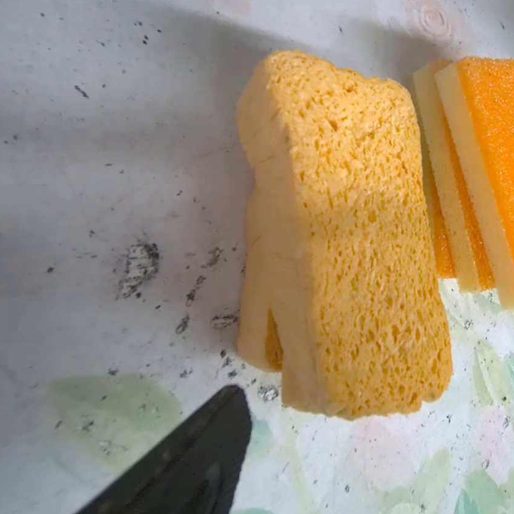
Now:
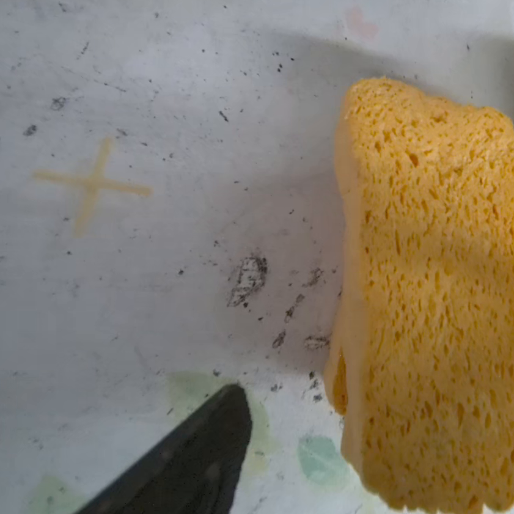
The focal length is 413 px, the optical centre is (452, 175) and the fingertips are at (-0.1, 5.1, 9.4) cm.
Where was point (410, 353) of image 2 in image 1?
[350, 291]
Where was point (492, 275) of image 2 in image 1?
[407, 219]
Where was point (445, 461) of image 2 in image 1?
[389, 372]
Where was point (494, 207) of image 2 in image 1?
[403, 164]
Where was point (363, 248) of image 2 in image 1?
[301, 204]
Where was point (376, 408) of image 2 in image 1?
[330, 340]
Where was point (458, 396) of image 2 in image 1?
[392, 320]
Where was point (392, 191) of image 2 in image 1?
[319, 153]
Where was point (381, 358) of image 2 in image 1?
[328, 298]
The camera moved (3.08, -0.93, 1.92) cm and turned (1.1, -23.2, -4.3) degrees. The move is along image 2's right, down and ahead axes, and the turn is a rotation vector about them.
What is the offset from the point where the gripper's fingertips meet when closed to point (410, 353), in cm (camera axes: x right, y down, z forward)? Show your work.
In image 1: (350, 291)
Lens distortion: small
Corrected for the turn = (350, 291) rotated by (-1.1, 23.2, 4.3) degrees = (511, 296)
Disparity in x = 511 - 410 = 101 px
Pixels from centre = 511 - 452 = 59 px
Depth = (focal length · move right - pixels from centre · move ahead) / disparity = (413 · 3.08 - 59 · 1.92) / 101 = (1272.04 - 113.28) / 101 = 1158.76 / 101 = 11.5 cm
Right of the camera ≈ -1.2 cm
Down from the camera ≈ 4.6 cm
From the fingertips = (right, down, depth) - fingertips = (-1.2, 4.6, 11.5) - (-0.1, 5.1, 9.4) = (-1.1, -0.5, 2.1) cm
Between the fingers? no
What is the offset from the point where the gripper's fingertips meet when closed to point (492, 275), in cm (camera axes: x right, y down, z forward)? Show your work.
In image 1: (407, 219)
Lens distortion: small
Corrected for the turn = (407, 219) rotated by (-1.1, 23.2, 4.3) degrees = (574, 232)
Disparity in x = 574 - 492 = 82 px
Pixels from centre = 574 - 452 = 122 px
Depth = (focal length · move right - pixels from centre · move ahead) / disparity = (413 · 3.08 - 122 · 1.92) / 82 = (1272.04 - 234.24) / 82 = 1037.8 / 82 = 12.7 cm
Right of the camera ≈ 1.2 cm
Down from the camera ≈ 2.9 cm
From the fingertips = (right, down, depth) - fingertips = (1.2, 2.9, 12.7) - (-0.1, 5.1, 9.4) = (1.3, -2.2, 3.3) cm
Between the fingers? no
